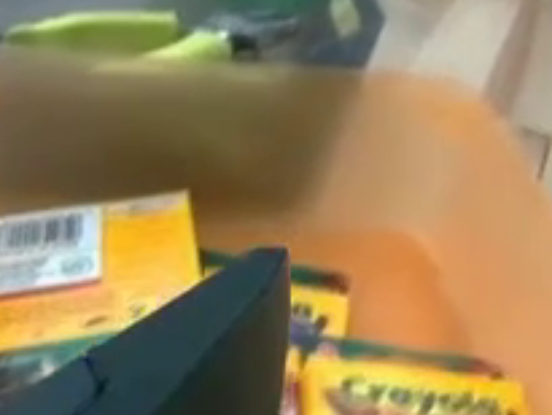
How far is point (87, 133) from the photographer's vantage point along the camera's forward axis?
12.98 inches

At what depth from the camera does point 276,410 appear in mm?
103

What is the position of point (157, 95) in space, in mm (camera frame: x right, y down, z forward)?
(-42, -41, 327)

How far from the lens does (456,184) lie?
35.0 centimetres

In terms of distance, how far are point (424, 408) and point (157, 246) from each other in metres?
0.094

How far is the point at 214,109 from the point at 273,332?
24.2 cm

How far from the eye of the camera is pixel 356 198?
1.203ft

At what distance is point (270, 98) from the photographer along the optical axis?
13.21 inches

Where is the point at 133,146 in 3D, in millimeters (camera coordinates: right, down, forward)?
(-52, -23, 337)

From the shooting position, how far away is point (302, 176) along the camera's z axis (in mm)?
361

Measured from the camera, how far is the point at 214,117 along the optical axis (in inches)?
13.28

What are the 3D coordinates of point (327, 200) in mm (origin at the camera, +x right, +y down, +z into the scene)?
(22, -3, 368)

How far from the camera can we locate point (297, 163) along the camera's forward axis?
1.169 feet

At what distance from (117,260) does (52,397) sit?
199 millimetres

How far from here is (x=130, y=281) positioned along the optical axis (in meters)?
0.262

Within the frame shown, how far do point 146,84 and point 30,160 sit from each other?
0.163 feet

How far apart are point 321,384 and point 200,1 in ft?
0.828

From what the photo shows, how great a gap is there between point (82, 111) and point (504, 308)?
0.167 metres
